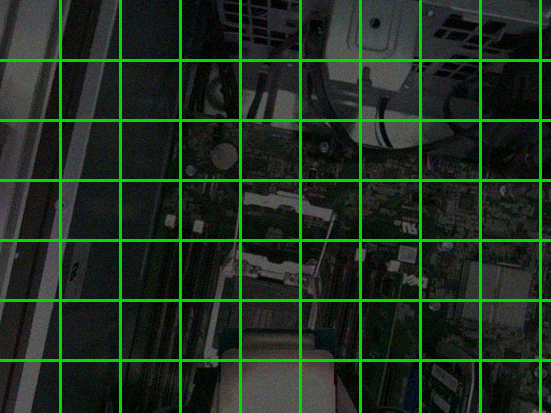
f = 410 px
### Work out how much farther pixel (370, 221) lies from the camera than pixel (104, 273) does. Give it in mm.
82

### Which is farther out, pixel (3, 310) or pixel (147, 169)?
pixel (147, 169)

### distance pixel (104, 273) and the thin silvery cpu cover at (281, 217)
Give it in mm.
131

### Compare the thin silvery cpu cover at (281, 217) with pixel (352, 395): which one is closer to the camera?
pixel (352, 395)

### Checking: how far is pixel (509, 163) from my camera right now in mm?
303

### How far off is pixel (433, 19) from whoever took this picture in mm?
247

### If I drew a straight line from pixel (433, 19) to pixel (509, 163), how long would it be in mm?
123

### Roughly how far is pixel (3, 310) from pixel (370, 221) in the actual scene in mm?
235

